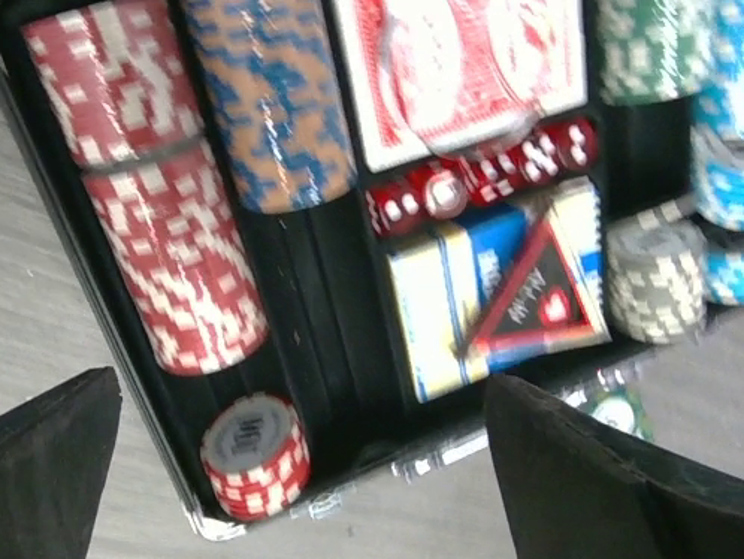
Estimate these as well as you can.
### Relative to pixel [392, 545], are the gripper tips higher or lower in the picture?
Higher.

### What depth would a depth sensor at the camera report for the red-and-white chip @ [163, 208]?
18.6 cm.

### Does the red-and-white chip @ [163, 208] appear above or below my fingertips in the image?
Above.

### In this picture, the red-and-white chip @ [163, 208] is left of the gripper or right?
Left.

